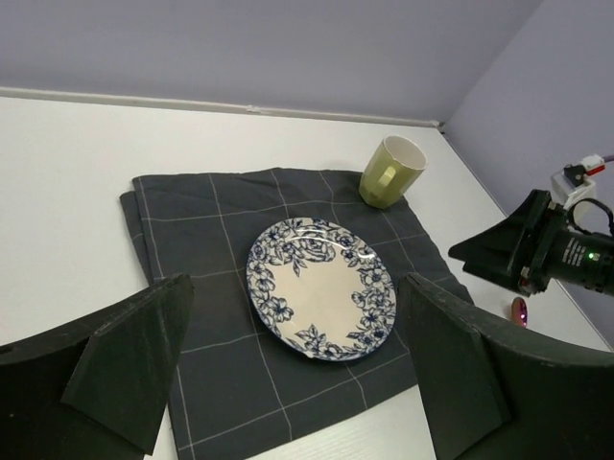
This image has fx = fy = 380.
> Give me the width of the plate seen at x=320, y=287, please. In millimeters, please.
That'd be about 211 millimeters.
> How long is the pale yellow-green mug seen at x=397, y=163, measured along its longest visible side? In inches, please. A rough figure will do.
Looks like 5 inches.
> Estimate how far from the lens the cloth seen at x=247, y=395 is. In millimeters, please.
Somewhere near 392 millimeters.
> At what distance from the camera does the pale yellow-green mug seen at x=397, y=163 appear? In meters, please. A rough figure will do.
Close to 0.57 meters.
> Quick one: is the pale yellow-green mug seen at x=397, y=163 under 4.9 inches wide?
yes
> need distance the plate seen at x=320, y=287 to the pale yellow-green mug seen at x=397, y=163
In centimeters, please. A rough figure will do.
Approximately 23 centimeters.
